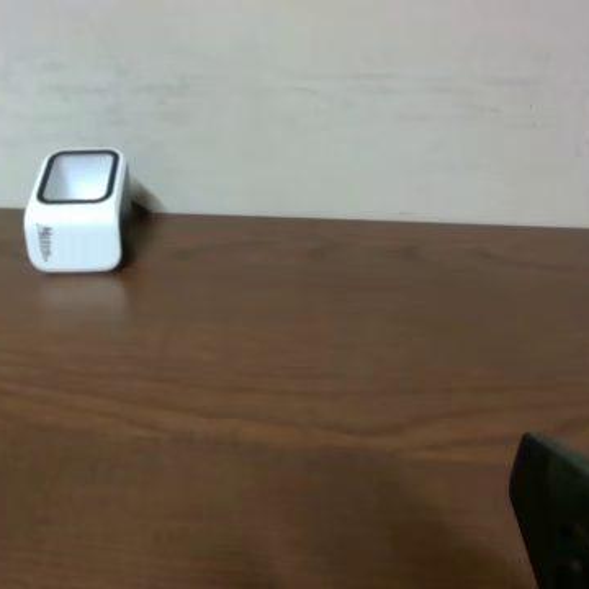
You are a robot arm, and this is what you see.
My fingers vs the white barcode scanner: how far apart, left to right? (Unit: millimetres)
Answer: Probably 148 millimetres to the left.
Is the white barcode scanner beyond where the jaws end up after a 200 millimetres advance along their pointing direction? Return a boolean.
Answer: True
